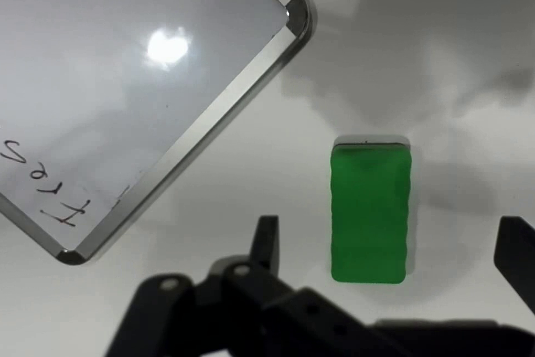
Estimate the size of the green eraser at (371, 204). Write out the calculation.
True span ≈ 11.0 cm
Endpoints: (371, 136), (371, 283)
Span in pixels = 283 - 136 = 147 px
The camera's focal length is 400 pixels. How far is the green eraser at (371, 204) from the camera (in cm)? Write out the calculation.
Distance = focal length × true span / span in pixels = 400 × 11.0 / 147 = 29.9 cm
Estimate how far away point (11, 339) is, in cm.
36.4
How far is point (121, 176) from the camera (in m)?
0.305
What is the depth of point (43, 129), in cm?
30.0
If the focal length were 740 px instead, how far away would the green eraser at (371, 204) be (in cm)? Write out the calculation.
Distance = focal length × true span / span in pixels = 740 × 11.0 / 147 = 55.4 cm
